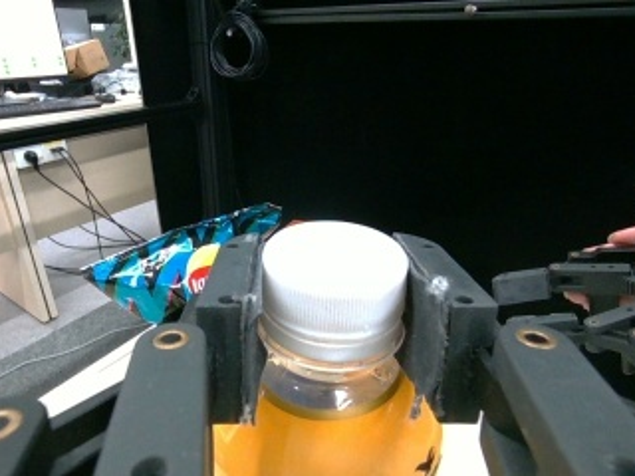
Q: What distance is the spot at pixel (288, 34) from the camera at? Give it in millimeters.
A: 1164 millimeters, roughly.
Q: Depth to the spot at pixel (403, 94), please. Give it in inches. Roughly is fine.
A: Roughly 42 inches.
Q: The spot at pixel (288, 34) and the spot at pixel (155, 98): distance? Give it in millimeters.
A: It's about 427 millimeters.
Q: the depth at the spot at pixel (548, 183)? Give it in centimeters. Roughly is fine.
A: The camera is 99 centimeters from the spot at pixel (548, 183).
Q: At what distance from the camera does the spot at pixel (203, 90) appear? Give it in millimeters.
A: It's about 1281 millimeters away.
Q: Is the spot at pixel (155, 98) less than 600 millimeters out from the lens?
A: No
